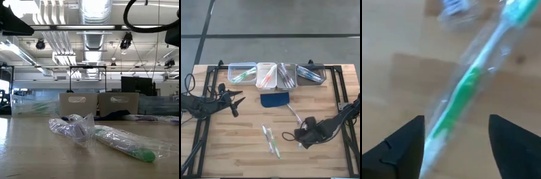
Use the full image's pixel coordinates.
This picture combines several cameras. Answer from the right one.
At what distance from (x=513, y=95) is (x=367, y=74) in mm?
115

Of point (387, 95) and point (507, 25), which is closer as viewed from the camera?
point (507, 25)

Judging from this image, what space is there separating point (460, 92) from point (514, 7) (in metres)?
0.07

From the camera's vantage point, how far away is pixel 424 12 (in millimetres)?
143

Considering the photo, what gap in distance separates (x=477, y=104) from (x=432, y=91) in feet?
0.12

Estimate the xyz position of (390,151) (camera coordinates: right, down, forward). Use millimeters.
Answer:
(-21, 21, 64)

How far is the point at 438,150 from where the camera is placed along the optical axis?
6.21 inches

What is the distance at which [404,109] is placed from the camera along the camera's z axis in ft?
0.51

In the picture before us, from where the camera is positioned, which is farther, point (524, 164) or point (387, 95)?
point (387, 95)

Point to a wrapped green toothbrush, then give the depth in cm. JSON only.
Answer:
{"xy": [461, 99], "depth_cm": 14.8}

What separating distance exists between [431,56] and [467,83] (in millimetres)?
33

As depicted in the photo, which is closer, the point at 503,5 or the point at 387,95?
the point at 503,5

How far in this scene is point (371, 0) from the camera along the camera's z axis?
0.481 ft

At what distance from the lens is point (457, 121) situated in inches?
5.99

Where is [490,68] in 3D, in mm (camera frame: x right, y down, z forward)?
(28, -15, 143)

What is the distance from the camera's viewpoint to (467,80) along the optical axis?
0.477 ft

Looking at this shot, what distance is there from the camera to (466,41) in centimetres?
14.2

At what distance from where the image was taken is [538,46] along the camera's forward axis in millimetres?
137
